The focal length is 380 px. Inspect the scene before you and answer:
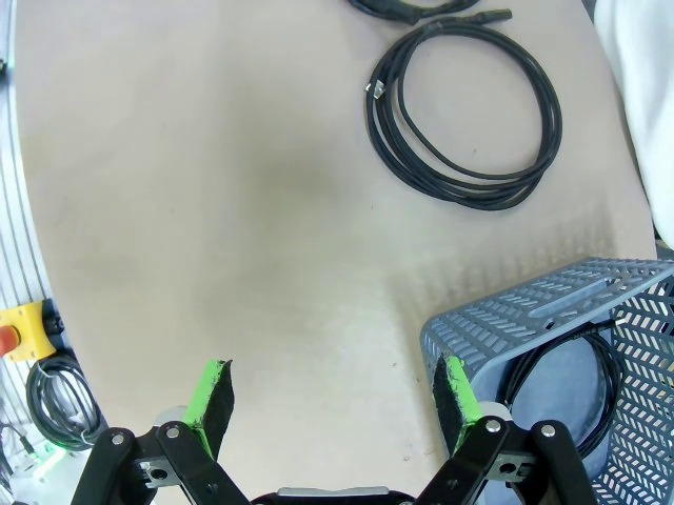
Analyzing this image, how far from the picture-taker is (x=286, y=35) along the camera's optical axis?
10.76 inches

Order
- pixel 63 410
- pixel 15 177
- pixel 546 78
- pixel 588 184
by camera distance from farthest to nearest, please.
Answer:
pixel 63 410, pixel 15 177, pixel 588 184, pixel 546 78

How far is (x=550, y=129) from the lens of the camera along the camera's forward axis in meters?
0.284

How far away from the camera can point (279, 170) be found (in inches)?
11.23

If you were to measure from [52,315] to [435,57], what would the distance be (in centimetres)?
54.6

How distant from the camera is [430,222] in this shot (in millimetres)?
297

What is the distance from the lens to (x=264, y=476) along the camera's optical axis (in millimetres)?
312

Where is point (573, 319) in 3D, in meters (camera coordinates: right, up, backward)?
(0.135, -0.033, -0.187)

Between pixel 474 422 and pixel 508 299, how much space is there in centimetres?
20.9

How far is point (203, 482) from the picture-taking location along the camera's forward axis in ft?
0.232

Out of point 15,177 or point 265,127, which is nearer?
point 265,127

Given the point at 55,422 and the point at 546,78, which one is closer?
the point at 546,78

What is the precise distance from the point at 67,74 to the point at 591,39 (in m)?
0.523

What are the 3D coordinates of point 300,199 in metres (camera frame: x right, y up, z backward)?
(-0.028, 0.047, -0.289)

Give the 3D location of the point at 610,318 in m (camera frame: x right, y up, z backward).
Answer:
(0.277, -0.058, -0.314)

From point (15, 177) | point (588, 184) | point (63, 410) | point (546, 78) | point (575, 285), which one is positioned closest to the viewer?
point (575, 285)

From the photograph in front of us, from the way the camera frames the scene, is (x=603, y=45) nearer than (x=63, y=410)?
Yes

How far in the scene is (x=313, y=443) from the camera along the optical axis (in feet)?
1.019

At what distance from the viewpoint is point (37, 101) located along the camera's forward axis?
0.261 m

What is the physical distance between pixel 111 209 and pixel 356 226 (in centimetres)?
20.6

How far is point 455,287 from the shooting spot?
30.4cm

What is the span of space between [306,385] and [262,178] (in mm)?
171

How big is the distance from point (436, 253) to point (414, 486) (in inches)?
8.97
